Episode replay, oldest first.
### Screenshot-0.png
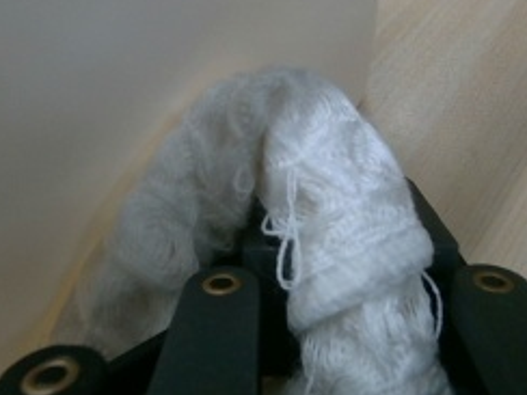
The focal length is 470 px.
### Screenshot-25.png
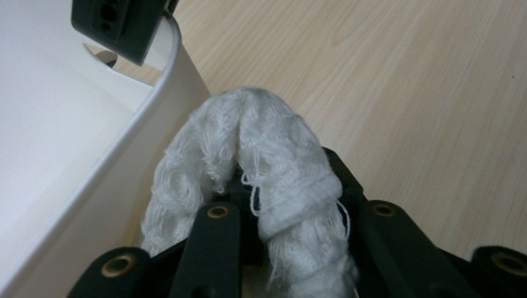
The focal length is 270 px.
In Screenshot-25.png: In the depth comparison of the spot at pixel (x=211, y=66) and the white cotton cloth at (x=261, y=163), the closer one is the white cotton cloth at (x=261, y=163).
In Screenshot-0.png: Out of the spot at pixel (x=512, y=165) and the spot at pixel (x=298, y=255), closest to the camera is the spot at pixel (x=298, y=255).
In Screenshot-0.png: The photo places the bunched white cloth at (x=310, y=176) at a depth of eight centimetres.
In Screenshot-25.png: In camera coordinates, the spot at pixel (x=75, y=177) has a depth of twenty-four centimetres.
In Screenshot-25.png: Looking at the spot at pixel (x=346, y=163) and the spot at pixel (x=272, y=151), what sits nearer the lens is the spot at pixel (x=272, y=151).
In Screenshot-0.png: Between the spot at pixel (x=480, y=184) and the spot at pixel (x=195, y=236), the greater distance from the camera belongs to the spot at pixel (x=480, y=184).
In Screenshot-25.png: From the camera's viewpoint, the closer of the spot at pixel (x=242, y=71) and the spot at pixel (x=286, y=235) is the spot at pixel (x=286, y=235).
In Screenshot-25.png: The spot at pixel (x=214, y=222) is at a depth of seven centimetres.
